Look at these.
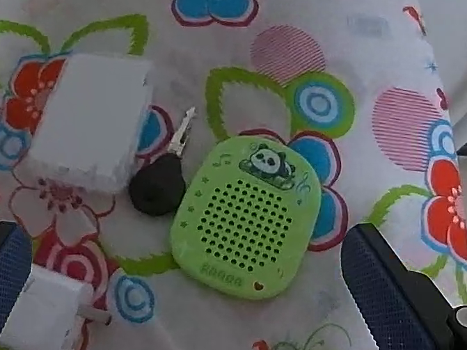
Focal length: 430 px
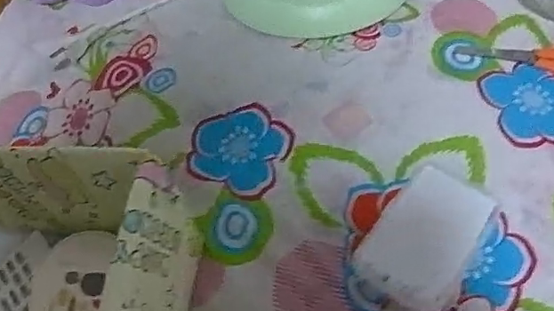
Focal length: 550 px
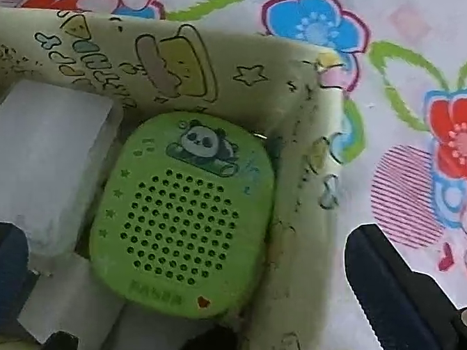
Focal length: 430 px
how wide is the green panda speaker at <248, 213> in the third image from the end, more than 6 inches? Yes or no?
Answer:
No
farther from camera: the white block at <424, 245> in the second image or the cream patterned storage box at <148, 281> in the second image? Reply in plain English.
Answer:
The white block is the more distant one.
